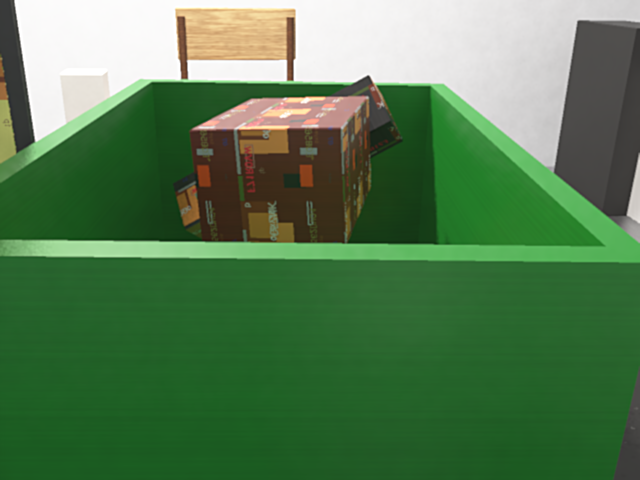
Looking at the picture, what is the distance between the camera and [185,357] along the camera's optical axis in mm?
224

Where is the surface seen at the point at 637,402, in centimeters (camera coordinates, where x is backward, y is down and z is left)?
(-42.8, 10.6, -20.7)

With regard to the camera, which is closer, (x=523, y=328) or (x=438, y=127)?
(x=523, y=328)

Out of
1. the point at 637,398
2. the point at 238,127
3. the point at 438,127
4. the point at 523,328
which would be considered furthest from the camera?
the point at 438,127

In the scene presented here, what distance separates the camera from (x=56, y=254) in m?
0.210

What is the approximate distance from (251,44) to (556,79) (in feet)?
6.110

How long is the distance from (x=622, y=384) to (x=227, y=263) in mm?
144

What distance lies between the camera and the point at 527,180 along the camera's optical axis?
306 mm

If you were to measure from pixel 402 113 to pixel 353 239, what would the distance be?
0.402 feet

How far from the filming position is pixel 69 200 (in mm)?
361

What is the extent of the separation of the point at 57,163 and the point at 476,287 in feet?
0.770

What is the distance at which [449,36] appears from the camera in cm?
326.6

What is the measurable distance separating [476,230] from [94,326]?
0.249m

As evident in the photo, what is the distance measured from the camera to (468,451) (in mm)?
240

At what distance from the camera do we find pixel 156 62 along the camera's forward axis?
10.068ft

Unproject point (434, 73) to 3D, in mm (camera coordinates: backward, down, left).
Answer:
(-3323, -843, -580)

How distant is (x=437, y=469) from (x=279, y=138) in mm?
185

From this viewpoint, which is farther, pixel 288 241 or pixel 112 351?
pixel 288 241

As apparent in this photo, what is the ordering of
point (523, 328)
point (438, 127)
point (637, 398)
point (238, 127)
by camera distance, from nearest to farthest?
point (523, 328) < point (238, 127) < point (637, 398) < point (438, 127)

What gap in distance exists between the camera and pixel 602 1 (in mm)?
3338

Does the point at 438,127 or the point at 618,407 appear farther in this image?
the point at 438,127

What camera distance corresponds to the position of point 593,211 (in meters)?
0.259

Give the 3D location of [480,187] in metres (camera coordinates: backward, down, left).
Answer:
(-0.390, -0.031, -0.095)
